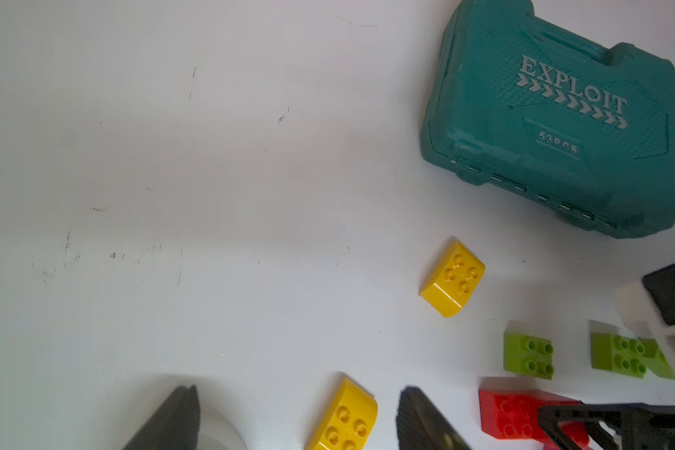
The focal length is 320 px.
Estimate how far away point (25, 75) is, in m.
0.298
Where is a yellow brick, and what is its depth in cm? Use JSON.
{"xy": [337, 443], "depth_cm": 24.2}
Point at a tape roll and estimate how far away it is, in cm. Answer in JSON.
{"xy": [220, 442], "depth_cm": 21.3}
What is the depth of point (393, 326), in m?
0.290
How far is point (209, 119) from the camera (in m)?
0.313
